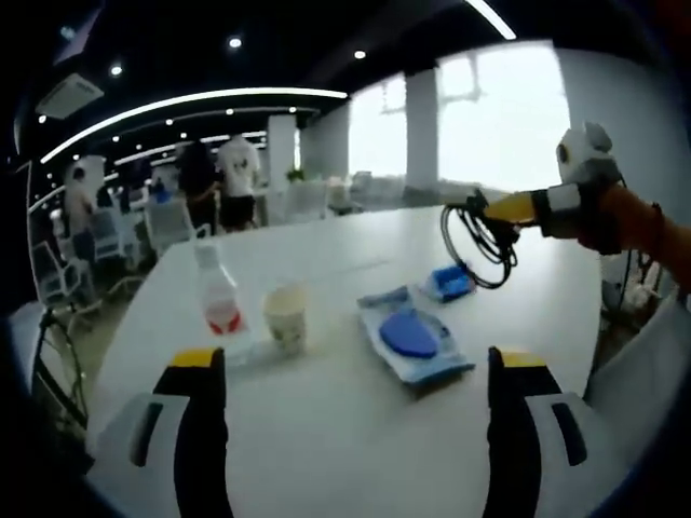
- For this image, determine the depth of the pale paper cup. (Unit: m)
- About 0.27 meters from the camera.
- Locate a small blue packet with one point.
- (449, 282)
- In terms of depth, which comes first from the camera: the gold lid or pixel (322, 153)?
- I can't find the gold lid in this picture.
